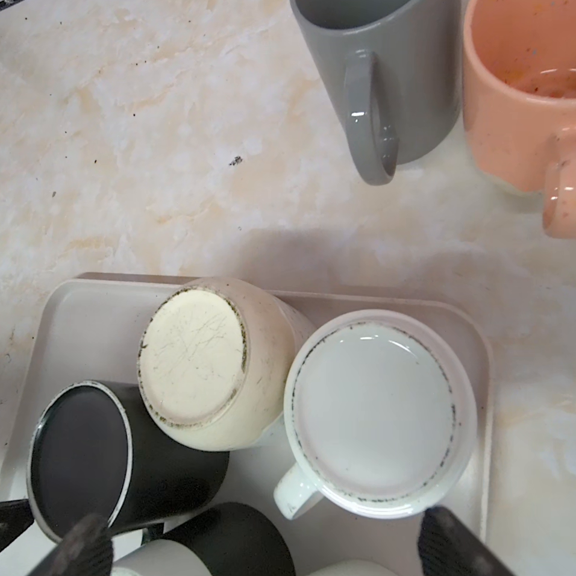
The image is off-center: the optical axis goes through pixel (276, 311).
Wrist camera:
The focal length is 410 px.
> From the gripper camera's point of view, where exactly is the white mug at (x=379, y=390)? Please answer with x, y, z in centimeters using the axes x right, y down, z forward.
[4.9, 3.6, 17.2]
